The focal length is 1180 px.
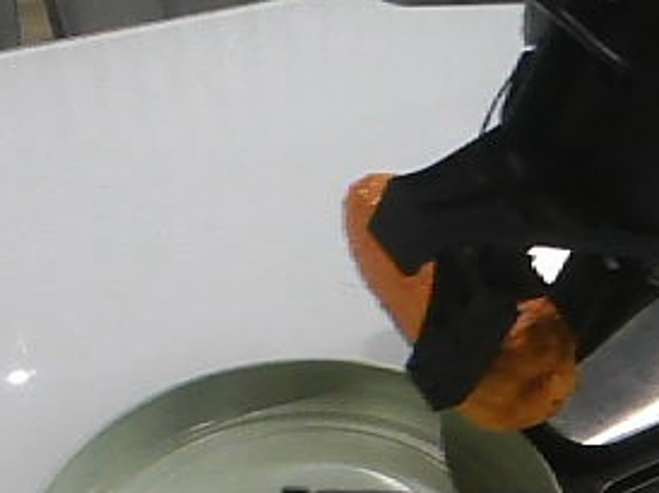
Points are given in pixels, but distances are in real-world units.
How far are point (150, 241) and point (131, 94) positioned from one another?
19.2 cm

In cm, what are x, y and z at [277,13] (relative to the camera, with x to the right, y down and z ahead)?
(-3.9, -18.1, 93.7)

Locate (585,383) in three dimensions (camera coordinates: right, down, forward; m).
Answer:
(0.105, 0.056, 0.474)

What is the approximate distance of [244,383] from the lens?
50.3 centimetres

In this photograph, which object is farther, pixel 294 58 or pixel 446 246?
pixel 294 58

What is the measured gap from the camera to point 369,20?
92.2 centimetres

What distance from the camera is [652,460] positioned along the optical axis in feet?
1.479

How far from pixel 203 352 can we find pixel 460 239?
0.259 meters

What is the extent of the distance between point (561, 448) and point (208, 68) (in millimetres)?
485

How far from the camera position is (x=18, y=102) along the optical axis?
0.812 m

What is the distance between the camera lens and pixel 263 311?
59.4cm

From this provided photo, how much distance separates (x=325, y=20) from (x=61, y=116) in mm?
234

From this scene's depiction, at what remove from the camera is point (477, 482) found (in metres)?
0.463

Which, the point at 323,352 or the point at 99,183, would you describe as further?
the point at 99,183

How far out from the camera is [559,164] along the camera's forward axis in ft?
1.063

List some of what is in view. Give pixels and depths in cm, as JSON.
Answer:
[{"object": "corn", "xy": [511, 361], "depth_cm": 36.7}]

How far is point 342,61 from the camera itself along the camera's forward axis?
0.858 meters
